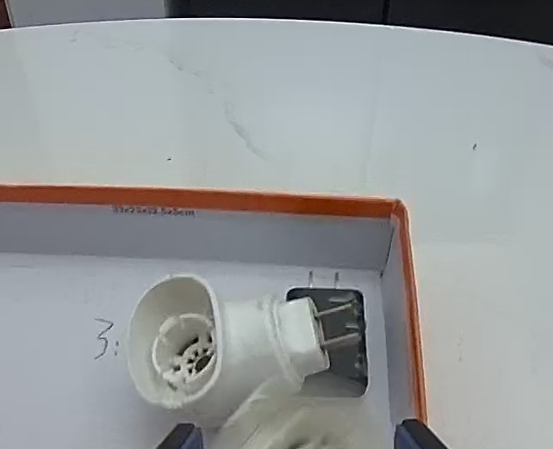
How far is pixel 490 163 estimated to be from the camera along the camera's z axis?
0.381m

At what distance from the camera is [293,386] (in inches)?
9.15

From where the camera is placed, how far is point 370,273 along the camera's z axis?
0.317 m

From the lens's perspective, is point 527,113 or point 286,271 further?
point 527,113

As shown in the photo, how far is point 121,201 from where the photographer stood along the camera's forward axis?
0.297 meters

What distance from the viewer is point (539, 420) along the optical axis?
0.874 ft

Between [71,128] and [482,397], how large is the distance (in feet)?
0.968

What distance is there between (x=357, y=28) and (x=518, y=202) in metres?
0.202

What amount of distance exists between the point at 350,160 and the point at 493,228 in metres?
0.093

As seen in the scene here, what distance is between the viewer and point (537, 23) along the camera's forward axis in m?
1.268

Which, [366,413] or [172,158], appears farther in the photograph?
[172,158]

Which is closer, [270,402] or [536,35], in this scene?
[270,402]

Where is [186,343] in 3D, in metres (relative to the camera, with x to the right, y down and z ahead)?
(-0.035, 0.046, 0.248)

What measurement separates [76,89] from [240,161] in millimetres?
141

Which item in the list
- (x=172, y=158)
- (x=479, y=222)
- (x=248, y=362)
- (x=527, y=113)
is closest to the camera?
(x=248, y=362)

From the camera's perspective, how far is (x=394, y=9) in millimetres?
1272

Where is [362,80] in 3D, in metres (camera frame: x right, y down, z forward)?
(0.058, -0.100, 0.434)

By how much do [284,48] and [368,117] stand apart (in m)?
0.096

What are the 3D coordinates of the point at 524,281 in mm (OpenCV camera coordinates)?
(130, 29, 320)

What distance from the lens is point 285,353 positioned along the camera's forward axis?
228 mm

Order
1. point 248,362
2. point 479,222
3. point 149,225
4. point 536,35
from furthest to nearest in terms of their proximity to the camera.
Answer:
point 536,35 > point 479,222 > point 149,225 > point 248,362

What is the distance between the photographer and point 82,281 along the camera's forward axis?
0.313m

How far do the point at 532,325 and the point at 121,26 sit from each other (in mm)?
375
